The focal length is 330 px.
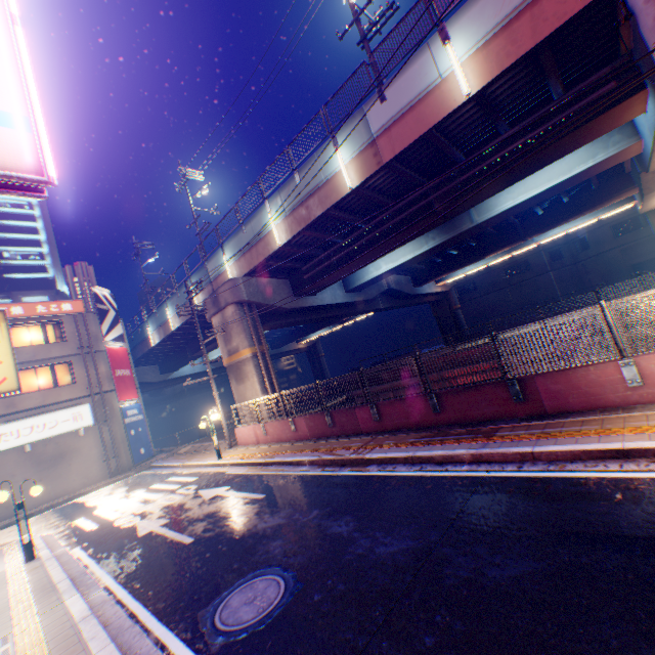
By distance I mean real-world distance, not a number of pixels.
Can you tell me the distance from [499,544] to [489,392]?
16.3 ft

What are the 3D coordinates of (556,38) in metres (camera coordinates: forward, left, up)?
(9.30, -6.50, 8.21)

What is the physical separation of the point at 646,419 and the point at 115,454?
88.7 feet

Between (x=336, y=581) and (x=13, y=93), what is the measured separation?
734 cm

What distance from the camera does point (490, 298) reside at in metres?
48.7

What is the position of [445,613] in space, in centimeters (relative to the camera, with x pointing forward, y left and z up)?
(360, -130, -314)

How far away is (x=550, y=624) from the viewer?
3.12 m

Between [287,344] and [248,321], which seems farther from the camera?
[287,344]

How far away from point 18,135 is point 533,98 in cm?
1458

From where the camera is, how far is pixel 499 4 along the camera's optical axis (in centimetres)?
932

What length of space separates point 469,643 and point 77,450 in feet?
84.5

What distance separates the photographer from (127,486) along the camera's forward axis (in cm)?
1784

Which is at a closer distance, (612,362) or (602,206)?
(612,362)

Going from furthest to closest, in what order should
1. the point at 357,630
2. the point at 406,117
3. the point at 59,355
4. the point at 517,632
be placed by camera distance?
the point at 59,355
the point at 406,117
the point at 357,630
the point at 517,632

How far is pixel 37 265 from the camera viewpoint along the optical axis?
45.7 meters

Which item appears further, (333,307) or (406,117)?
(333,307)

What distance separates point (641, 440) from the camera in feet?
17.9

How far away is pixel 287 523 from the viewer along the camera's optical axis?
7082 mm

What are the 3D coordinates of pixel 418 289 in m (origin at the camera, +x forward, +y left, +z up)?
(34.59, -9.57, 4.05)

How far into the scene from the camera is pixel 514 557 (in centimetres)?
409

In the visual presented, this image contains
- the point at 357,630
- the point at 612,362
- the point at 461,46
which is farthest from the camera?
the point at 461,46

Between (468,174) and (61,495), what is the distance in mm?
28464

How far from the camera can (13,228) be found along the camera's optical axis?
1775 inches
